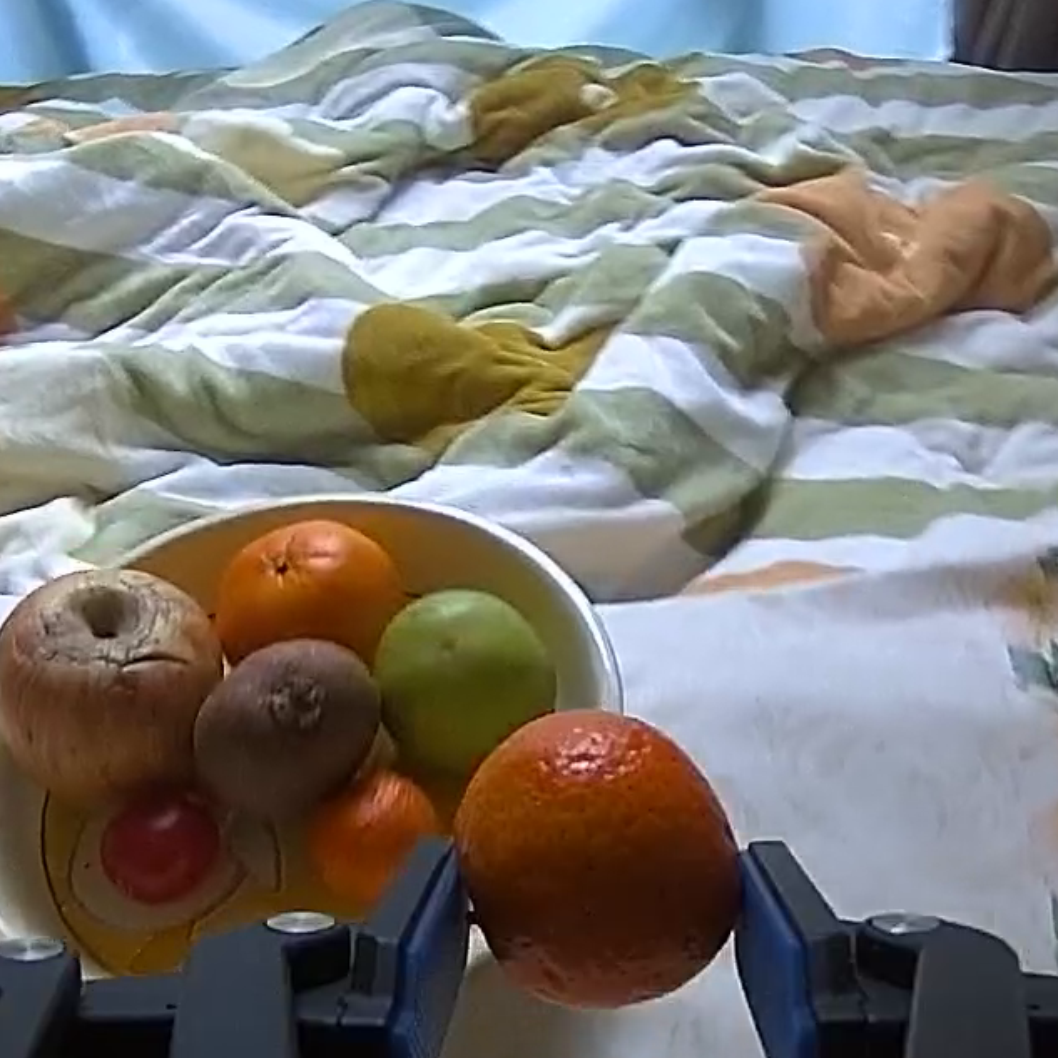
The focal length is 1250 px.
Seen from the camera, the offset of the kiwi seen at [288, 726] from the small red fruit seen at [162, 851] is 4 centimetres right, 4 centimetres up and 2 centimetres back.
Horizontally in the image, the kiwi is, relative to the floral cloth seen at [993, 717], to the left.
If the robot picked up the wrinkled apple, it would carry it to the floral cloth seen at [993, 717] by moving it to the right in the frame.
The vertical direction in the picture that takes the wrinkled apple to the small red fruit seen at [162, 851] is down.
